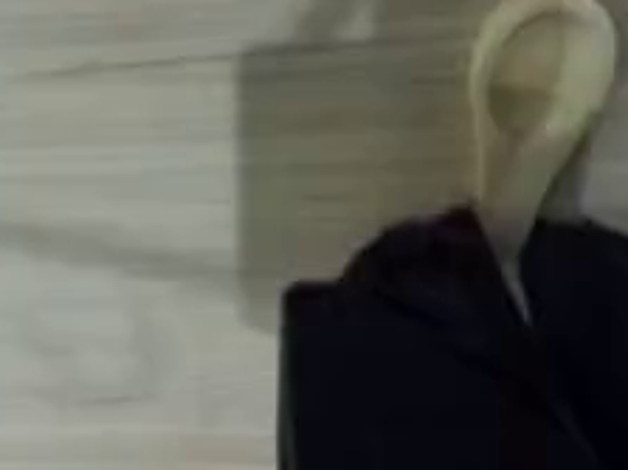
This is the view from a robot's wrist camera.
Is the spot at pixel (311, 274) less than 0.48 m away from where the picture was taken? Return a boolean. True
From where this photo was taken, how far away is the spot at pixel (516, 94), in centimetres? Relative to the camera, the spot at pixel (516, 94) sits at a depth of 20.2 cm.
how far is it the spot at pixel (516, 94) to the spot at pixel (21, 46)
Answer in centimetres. The actual distance between the spot at pixel (516, 94) and the spot at pixel (21, 46) is close to 9.5 cm.
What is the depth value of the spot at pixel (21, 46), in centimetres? The distance from the camera to the spot at pixel (21, 46) is 17.9 cm.
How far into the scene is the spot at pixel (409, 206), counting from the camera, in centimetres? The spot at pixel (409, 206) lies at roughly 20.4 cm from the camera.
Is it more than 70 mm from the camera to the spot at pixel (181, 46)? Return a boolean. True
